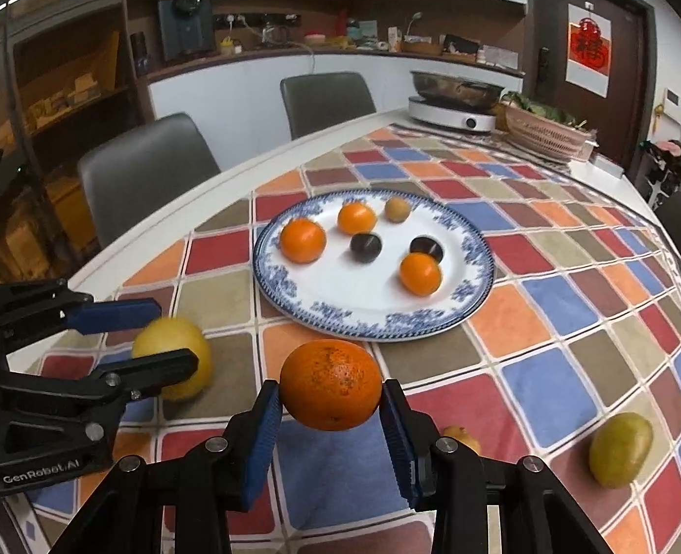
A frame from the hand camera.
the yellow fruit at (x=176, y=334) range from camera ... 13.9cm
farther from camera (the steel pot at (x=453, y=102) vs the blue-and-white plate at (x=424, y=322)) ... the steel pot
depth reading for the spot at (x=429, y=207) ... 32.5cm
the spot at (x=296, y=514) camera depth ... 11.9cm
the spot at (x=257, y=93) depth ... 98.5cm
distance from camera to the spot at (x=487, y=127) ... 64.8cm
